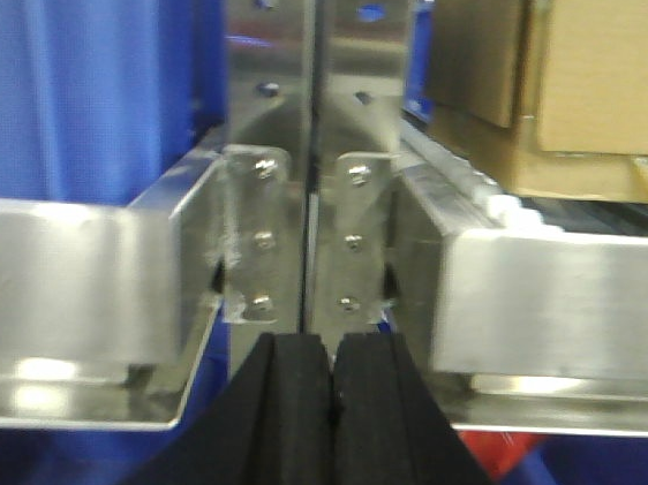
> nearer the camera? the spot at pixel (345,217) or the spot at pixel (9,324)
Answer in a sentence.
The spot at pixel (9,324) is nearer.
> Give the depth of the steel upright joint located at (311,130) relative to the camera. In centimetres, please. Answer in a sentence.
That's 33.5 cm.
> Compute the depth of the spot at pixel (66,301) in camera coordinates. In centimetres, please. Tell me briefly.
Roughly 22.8 cm from the viewpoint.
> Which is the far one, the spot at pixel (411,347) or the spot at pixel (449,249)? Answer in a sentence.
It would be the spot at pixel (411,347).
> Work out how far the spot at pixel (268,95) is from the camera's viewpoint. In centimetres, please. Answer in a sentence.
Its depth is about 31.5 cm.
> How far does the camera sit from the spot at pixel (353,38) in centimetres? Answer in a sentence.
The depth is 31.1 cm.
